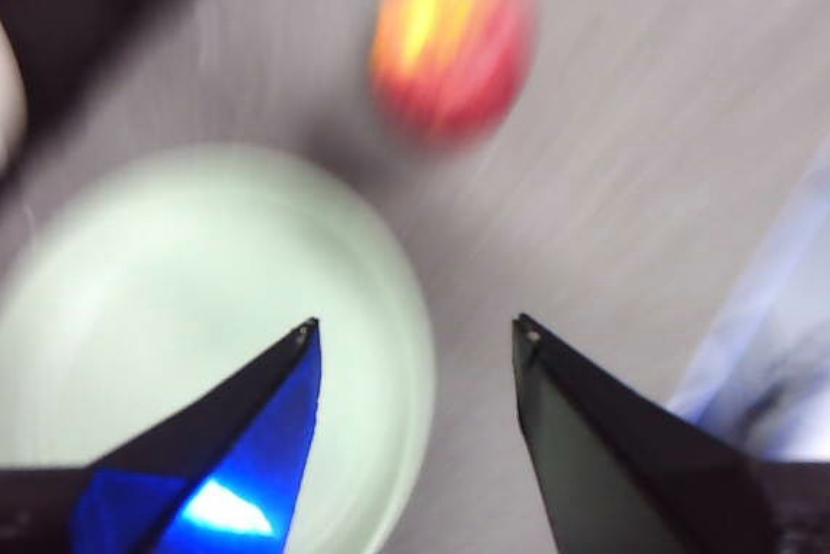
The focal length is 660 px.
The off-center distance of the green plate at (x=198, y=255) from the gripper centerline is 4.3 inches left.
Counting only the direction the gripper points, the green plate is ahead of the jaw tips by 7.2 inches.
